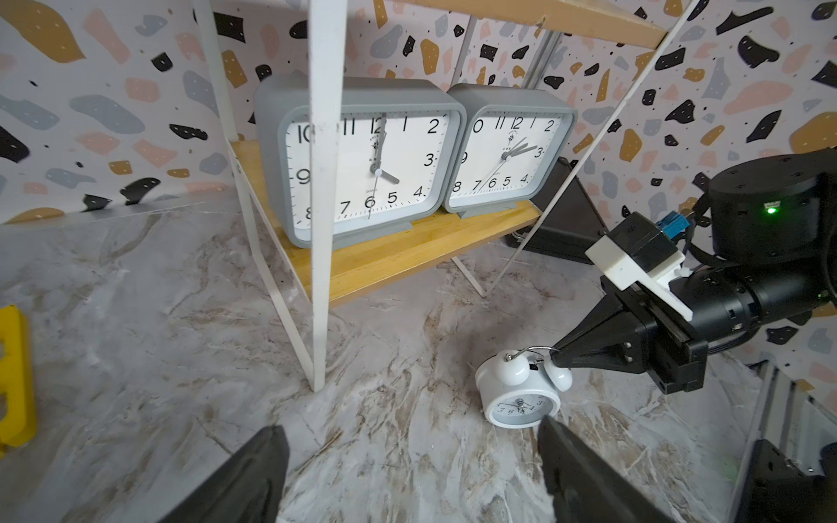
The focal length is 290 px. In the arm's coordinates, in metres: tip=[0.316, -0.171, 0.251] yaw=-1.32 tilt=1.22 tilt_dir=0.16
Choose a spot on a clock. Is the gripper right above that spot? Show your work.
Clock: pixel (402, 122)
Going straight down, the gripper lands at: (347, 514)
Error right in the image: about -0.013 m (measured parallel to the ground, though from here the point appears right of the landing spot)
Error up in the image: about 0.178 m
Image right, in the arm's axes = (cos(yaw), sin(yaw)) = (cos(-1.32), sin(-1.32)) = (0.248, -0.969)
Image up, in the arm's axes = (-sin(yaw), cos(yaw)) = (0.969, 0.248)
Move = error right * image right + error up * image up = -0.013 * (0.248, -0.969) + 0.178 * (0.969, 0.248) = (0.169, 0.057) m
Target = tip + move = (0.316, -0.171) + (0.169, 0.057) = (0.485, -0.114) m
Distance to move = sqrt(0.169^2 + 0.057^2) = 0.178 m
Lined up (within 0.02 m)? 0.178 >= 0.02, so no
